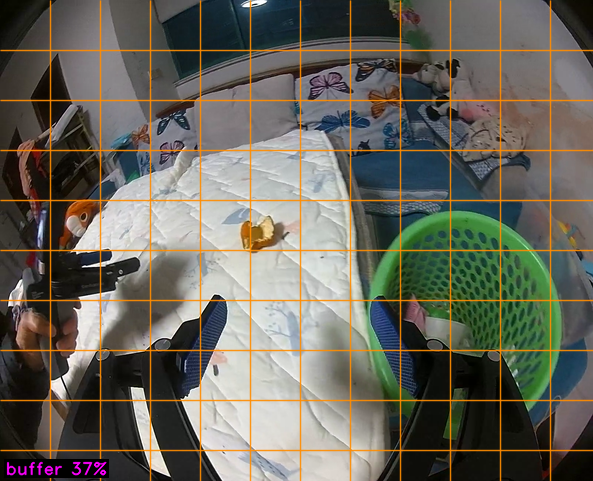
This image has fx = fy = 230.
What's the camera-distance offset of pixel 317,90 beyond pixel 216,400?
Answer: Approximately 77.5 centimetres.
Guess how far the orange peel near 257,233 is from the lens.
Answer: Approximately 28.5 centimetres.
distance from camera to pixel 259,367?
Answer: Approximately 18.4 centimetres.
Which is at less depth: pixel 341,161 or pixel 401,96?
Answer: Pixel 341,161.
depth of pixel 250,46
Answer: Approximately 143.2 centimetres.
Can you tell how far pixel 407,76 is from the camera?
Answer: Approximately 91.3 centimetres.
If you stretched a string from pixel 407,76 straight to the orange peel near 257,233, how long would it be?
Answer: Approximately 126.1 centimetres.
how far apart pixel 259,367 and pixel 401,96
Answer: Approximately 127.6 centimetres.
